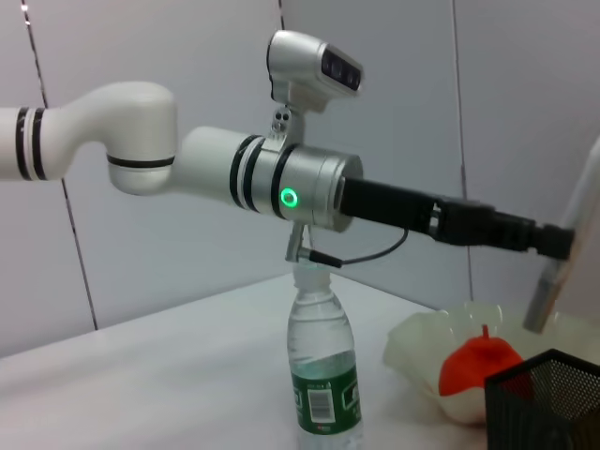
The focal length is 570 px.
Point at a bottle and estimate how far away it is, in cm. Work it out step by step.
Position in the image: (320, 332)
Edge pixels: (288, 360), (354, 353)
Size in pixels = sqrt((354 - 288)^2 + (360 - 353)^2) = 66 px
Real size: about 5.8 cm
Distance = focal length * real size / size in pixels = 570 * 5.8 / 66 = 50.1 cm
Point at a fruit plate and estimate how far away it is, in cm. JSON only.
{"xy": [422, 342], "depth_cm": 63.4}
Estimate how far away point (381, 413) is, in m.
0.571
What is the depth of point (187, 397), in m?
0.654
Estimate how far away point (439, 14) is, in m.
0.683
